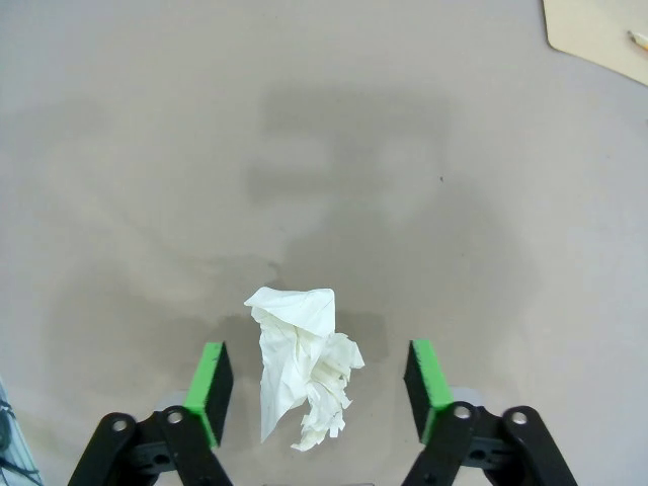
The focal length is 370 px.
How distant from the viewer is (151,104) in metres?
0.143

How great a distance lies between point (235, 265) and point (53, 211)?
10.5 centimetres

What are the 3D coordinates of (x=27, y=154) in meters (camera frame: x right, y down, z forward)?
(-0.160, -0.053, 0.147)

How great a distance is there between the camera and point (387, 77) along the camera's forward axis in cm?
13.9

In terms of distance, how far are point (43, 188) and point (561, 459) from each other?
24.0cm

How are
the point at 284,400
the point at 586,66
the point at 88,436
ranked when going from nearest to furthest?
the point at 284,400 < the point at 586,66 < the point at 88,436

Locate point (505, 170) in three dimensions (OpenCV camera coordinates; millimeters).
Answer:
(79, -36, 145)

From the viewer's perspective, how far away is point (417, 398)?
0.378 ft

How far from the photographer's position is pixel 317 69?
0.139 metres

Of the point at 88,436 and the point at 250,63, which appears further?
the point at 88,436

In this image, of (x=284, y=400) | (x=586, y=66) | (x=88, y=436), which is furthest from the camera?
(x=88, y=436)

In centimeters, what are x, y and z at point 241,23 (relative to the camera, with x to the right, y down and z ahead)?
(-3.6, -9.9, 13.5)

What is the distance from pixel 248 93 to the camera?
14.2cm

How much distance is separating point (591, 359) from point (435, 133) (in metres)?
0.153

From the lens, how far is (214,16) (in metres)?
0.135

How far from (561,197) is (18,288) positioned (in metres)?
0.294

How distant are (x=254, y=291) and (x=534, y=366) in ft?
0.475

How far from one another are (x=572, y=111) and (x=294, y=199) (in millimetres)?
139

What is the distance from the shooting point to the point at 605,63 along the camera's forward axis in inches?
5.17

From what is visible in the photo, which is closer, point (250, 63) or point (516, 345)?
point (250, 63)

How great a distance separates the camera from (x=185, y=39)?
137mm

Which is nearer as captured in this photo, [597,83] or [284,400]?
[284,400]

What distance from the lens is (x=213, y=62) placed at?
0.139m
